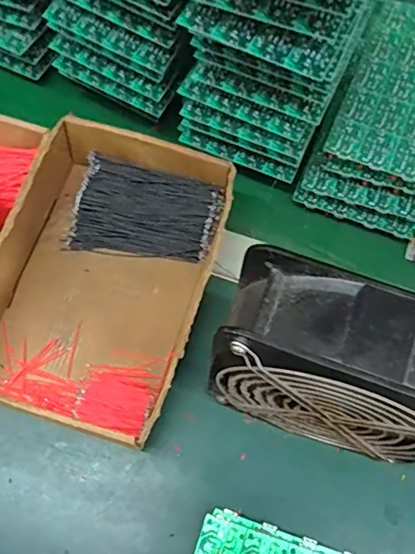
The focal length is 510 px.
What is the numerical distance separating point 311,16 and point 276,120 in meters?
0.084

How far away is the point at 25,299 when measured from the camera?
0.401m

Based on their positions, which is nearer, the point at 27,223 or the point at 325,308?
the point at 325,308

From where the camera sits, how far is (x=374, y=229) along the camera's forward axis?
44.9 centimetres

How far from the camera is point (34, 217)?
0.416 meters

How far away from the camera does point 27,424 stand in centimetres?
36.2

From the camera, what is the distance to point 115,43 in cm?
42.8

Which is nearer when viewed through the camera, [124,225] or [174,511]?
[174,511]

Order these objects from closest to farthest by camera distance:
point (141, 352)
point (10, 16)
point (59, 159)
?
point (141, 352), point (59, 159), point (10, 16)

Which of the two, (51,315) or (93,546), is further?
(51,315)

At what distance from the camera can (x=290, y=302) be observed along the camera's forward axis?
0.872 feet

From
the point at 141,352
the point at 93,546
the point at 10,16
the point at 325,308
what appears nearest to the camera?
the point at 325,308

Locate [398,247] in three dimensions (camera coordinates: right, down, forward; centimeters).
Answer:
(16.4, -2.3, 45.1)

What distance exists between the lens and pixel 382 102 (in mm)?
449

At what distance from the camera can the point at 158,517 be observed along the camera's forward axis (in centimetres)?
33.8

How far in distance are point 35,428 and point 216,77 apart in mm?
300

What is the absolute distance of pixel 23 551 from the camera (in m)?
0.326

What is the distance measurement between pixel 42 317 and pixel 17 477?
12.2 cm

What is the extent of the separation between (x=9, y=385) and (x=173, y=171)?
0.700 feet

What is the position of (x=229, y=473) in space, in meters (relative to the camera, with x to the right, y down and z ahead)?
(0.016, 0.142, 0.353)

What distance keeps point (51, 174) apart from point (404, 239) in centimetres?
30.2

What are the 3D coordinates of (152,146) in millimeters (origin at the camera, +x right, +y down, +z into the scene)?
(-45, -101, 424)

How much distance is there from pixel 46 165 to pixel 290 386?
0.267 m
